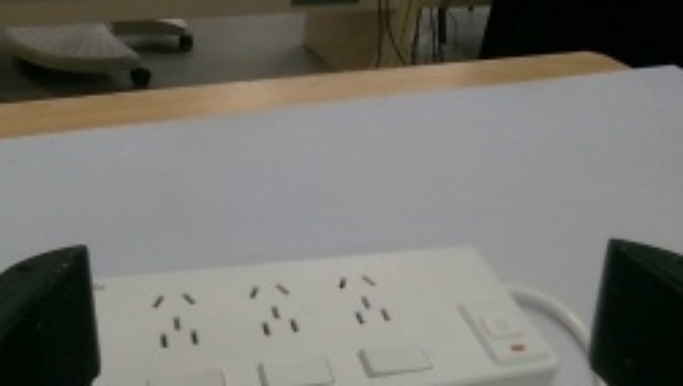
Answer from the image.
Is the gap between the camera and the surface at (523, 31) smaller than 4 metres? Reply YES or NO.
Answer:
YES
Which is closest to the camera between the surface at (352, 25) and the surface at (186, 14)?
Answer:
In the depth comparison of the surface at (352, 25) and the surface at (186, 14), the closer one is the surface at (186, 14).
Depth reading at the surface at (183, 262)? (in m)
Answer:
The distance from the camera to the surface at (183, 262) is 0.32 metres.
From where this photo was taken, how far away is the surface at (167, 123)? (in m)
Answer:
Along the camera's viewing axis, the surface at (167, 123) is 0.44 metres out.
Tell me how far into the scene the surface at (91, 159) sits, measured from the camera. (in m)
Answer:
From the lens, the surface at (91, 159) is about 0.38 metres away.
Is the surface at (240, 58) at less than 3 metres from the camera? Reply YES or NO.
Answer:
YES
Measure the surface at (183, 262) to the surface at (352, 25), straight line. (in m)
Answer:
The Euclidean distance from the surface at (183, 262) to the surface at (352, 25) measures 1.65 metres.
